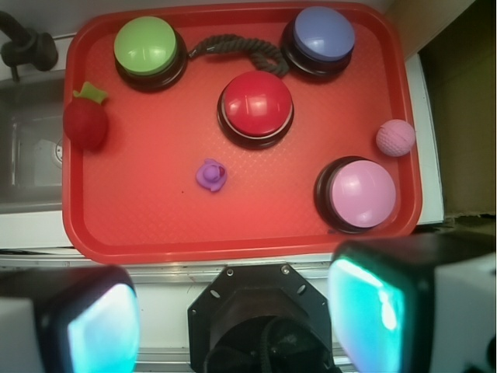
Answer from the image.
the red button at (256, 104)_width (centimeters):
7.2
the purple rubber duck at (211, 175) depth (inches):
10.6
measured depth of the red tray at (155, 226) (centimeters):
28.4
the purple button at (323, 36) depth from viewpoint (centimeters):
26.4
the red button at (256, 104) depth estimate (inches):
10.2
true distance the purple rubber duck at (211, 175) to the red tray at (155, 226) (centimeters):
8.7
